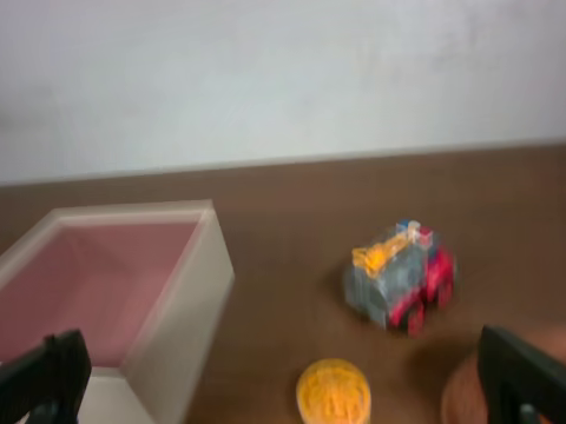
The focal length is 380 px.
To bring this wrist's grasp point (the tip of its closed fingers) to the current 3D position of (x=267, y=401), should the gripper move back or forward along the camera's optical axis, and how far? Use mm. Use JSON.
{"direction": "forward", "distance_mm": 208}

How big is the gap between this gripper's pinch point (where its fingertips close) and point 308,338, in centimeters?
26.6

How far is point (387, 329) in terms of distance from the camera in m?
0.343

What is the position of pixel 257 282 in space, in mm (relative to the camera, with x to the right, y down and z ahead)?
(-28, 77, 418)

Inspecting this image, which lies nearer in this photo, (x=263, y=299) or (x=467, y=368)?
(x=467, y=368)

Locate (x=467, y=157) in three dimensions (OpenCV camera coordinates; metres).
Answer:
(0.278, -0.083, 0.581)

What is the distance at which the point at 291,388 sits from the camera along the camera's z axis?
1.011ft

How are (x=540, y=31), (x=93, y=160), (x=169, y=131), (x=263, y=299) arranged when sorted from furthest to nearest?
(x=93, y=160) → (x=169, y=131) → (x=540, y=31) → (x=263, y=299)

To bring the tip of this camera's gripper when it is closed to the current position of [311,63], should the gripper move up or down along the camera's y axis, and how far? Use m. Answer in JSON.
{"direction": "up", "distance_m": 0.254}

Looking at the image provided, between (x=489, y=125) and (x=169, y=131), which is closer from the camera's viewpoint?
(x=489, y=125)

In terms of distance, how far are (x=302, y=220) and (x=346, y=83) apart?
0.744 feet

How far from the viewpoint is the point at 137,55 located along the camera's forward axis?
0.593 metres

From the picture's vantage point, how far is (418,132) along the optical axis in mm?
601

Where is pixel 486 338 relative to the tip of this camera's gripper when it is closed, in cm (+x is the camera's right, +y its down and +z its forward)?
(4.9, -0.5, -0.6)

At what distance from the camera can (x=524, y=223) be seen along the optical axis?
1.427 feet

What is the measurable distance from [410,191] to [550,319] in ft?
0.780

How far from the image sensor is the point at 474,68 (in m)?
0.538

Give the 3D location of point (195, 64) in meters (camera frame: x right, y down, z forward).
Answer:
(-0.136, -0.230, 0.588)

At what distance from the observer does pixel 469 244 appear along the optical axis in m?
0.420

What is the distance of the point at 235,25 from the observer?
548mm

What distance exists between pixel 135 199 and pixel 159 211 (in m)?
0.255

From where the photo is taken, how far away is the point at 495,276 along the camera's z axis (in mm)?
376

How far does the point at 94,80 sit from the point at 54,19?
0.333 feet

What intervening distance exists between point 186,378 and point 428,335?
0.682 feet

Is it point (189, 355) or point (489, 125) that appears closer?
point (189, 355)

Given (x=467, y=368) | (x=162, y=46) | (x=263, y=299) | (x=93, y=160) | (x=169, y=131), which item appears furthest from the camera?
(x=93, y=160)

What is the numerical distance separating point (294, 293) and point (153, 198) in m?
0.333
